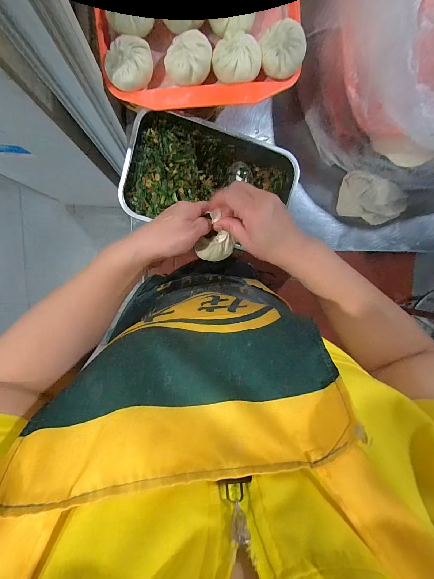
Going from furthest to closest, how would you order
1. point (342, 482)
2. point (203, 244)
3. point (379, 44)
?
1. point (379, 44)
2. point (203, 244)
3. point (342, 482)

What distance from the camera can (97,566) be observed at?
0.12 meters

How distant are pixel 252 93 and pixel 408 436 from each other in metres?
0.46

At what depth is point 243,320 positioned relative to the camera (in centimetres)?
24.8

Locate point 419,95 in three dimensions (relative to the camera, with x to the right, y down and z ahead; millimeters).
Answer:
(312, -299, 409)

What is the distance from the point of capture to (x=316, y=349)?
22.0cm

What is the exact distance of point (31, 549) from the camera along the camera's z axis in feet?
0.40

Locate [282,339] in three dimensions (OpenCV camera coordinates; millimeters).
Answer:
(57, 43, 232)

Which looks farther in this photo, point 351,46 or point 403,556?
point 351,46

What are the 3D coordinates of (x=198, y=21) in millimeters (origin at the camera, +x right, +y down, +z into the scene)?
(-27, -382, 379)

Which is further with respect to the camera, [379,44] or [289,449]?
[379,44]

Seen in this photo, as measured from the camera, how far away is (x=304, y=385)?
0.647 ft

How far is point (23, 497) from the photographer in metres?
0.14

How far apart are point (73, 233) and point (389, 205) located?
52.18 inches

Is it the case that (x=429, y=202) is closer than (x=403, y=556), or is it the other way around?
(x=403, y=556)

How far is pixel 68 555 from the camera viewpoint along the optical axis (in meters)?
0.12

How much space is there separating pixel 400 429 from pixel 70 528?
0.20m

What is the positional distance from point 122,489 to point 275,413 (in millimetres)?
101

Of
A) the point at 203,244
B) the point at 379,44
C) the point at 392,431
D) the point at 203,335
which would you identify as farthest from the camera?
the point at 379,44

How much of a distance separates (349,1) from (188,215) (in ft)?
1.50

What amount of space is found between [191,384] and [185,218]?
0.620 ft

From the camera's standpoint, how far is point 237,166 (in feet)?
1.65

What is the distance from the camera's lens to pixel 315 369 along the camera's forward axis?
0.20 m
